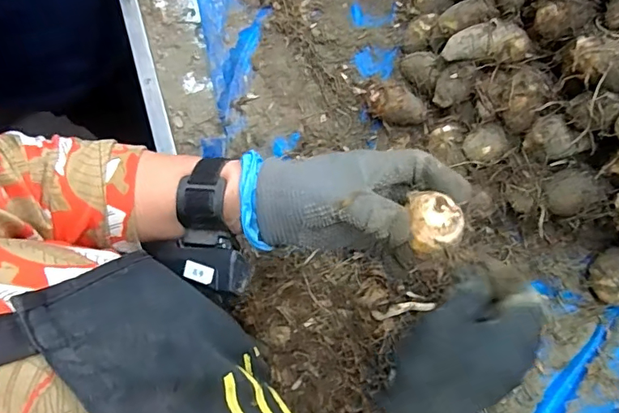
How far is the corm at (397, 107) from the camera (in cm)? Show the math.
Endpoints: (367, 100), (427, 108)
Physical size ≈ 6.5 cm
Apparent size = √((427 - 367)² + (108 - 100)²) = 61 px
Focal length ≈ 480 px
Distance from the camera = focal length · physical size / apparent size = 480 · 6.5 / 61 = 51.1 cm
